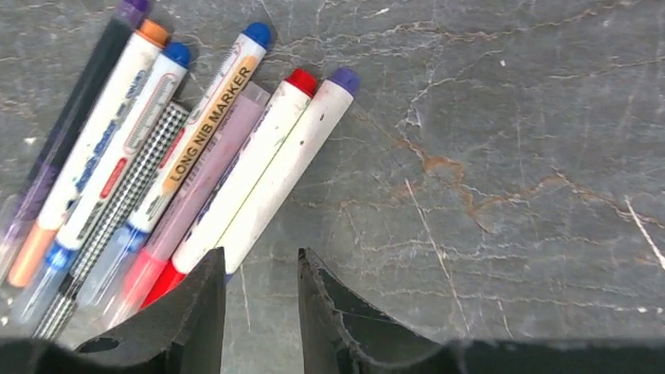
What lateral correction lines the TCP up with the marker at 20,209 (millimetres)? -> left by 100 millimetres
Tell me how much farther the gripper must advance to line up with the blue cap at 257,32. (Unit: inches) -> 3.0 inches
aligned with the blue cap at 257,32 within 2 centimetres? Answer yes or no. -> no
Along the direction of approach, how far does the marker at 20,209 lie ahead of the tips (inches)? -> 1.4 inches
